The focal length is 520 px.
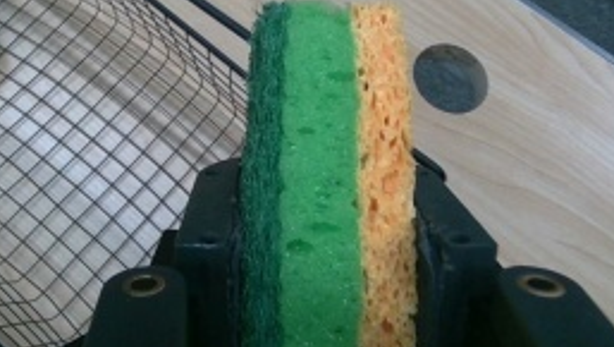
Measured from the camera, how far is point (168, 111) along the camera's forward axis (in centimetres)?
29.3

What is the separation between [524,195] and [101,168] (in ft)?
0.805

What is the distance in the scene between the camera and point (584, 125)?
34.2 cm

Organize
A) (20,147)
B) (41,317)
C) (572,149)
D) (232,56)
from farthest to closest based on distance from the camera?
(572,149) → (232,56) → (20,147) → (41,317)

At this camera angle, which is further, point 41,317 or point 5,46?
point 5,46

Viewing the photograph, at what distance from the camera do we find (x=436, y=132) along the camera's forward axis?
12.66 inches

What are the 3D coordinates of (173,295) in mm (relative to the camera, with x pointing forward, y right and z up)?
(68, -18, -16)

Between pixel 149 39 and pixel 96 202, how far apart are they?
0.104 metres

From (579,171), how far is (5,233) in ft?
1.089

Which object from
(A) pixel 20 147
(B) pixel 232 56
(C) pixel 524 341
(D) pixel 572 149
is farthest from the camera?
(D) pixel 572 149

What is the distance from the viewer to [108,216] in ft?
0.884

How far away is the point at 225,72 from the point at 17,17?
128 mm

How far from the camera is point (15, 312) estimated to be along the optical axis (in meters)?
0.248

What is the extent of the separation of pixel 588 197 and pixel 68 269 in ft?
0.992

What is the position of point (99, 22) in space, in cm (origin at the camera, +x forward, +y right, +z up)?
(30.3, -12.6, 9.1)

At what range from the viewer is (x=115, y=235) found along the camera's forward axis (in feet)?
0.877

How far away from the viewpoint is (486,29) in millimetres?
352

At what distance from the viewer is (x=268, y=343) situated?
72 millimetres

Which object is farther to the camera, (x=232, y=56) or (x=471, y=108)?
(x=471, y=108)

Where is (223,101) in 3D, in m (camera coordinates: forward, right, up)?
(0.300, -0.049, 0.042)

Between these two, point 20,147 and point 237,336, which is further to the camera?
point 20,147

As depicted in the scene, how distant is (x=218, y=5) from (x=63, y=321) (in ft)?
0.666

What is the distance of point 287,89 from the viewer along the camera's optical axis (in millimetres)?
78
